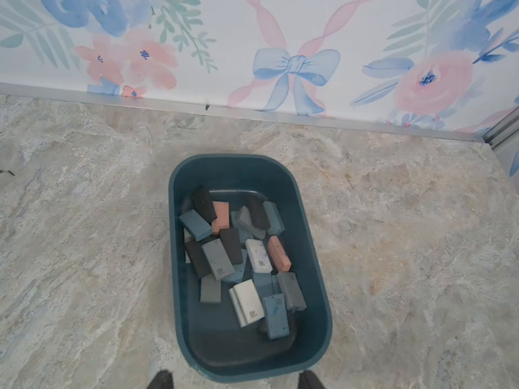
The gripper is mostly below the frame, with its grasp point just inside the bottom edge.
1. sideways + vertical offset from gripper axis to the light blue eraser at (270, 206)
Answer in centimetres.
4.6 centimetres to the right, 8.1 centimetres down
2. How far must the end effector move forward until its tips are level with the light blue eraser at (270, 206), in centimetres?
30.6 centimetres
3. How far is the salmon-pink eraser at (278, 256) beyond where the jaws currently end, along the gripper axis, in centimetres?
24.4 centimetres
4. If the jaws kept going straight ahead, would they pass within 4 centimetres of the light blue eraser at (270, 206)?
nope
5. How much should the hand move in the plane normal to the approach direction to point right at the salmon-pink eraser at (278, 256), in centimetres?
5.3 centimetres to the right, 11.7 centimetres down
